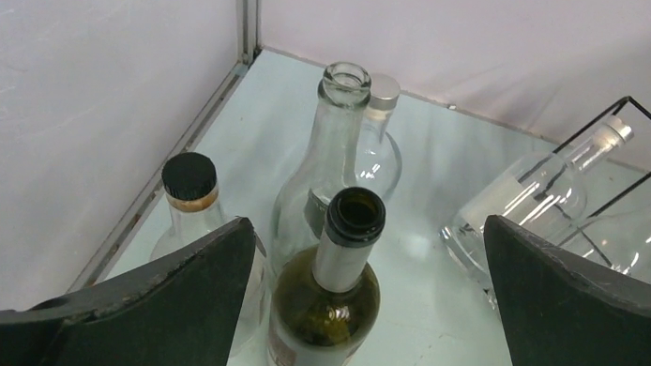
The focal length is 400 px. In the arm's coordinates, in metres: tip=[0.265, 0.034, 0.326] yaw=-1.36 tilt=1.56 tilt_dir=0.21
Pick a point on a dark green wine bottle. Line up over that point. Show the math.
Dark green wine bottle: at (325, 297)
Where the gripper would land: (324, 330)
Error right in the image ≈ -0.001 m
Error up in the image ≈ 0.014 m
Image right, in the arm's axes = (cos(yaw), sin(yaw)) = (cos(-1.36), sin(-1.36)) = (0.209, -0.978)
Image up, in the arm's axes = (-sin(yaw), cos(yaw)) = (0.978, 0.209)
Move = error right * image right + error up * image up = -0.001 * (0.209, -0.978) + 0.014 * (0.978, 0.209) = (0.013, 0.004) m
Target = tip + move = (0.265, 0.034) + (0.013, 0.004) = (0.278, 0.038) m
Length of the move = sqrt(0.013^2 + 0.004^2) = 0.014 m
Lined up before moving (within 0.02 m)? 0.014 < 0.02, so yes
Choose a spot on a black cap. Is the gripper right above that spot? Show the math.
Black cap: at (188, 173)
Where the gripper would land: (324, 330)
Error right in the image ≈ -0.087 m
Error up in the image ≈ 0.061 m
Image right, in the arm's axes = (cos(yaw), sin(yaw)) = (cos(-1.36), sin(-1.36)) = (0.209, -0.978)
Image up, in the arm's axes = (-sin(yaw), cos(yaw)) = (0.978, 0.209)
Move = error right * image right + error up * image up = -0.087 * (0.209, -0.978) + 0.061 * (0.978, 0.209) = (0.041, 0.098) m
Target = tip + move = (0.265, 0.034) + (0.041, 0.098) = (0.306, 0.132) m
Length of the move = sqrt(0.041^2 + 0.098^2) = 0.106 m
Lined up (within 0.02 m)? 0.106 >= 0.02, so no
